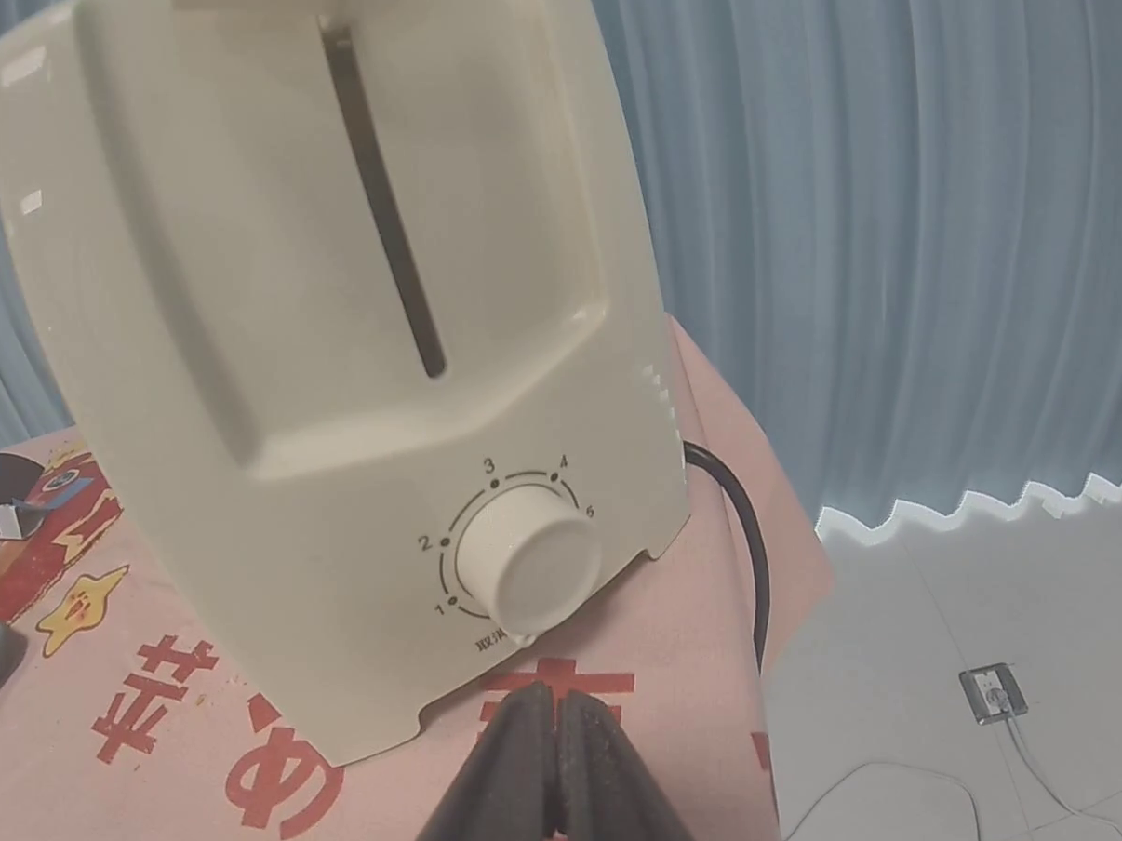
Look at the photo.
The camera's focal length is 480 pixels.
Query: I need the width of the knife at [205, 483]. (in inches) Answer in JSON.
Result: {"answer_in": null}
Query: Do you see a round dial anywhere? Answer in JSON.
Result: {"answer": true}
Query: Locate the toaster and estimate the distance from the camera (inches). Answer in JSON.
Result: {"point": [319, 273], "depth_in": 2.8}
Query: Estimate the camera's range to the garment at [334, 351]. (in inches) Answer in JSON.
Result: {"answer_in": null}
